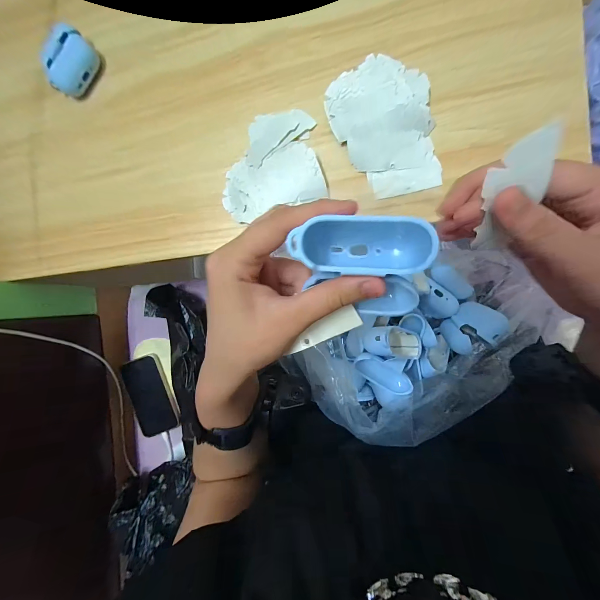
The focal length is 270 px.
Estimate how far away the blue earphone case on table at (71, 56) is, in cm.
32.6
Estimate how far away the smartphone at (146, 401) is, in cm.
52.8
